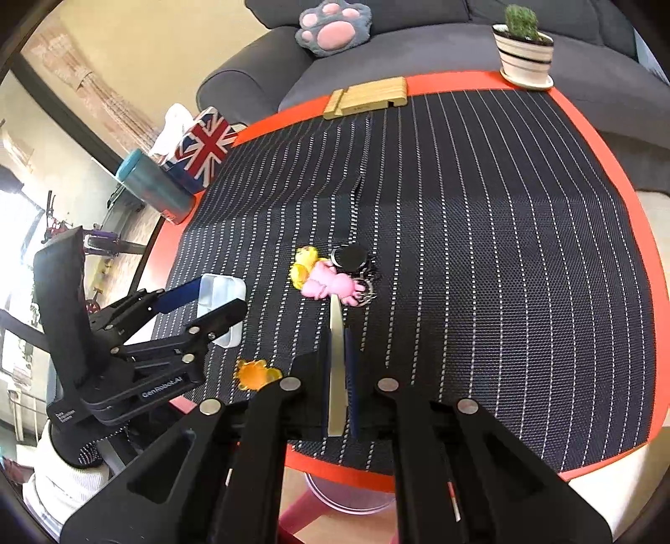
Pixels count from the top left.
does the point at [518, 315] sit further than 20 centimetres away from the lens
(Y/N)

N.

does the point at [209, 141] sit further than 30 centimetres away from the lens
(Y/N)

Y.

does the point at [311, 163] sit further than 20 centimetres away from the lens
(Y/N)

Y.

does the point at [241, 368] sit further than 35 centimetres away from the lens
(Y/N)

N.

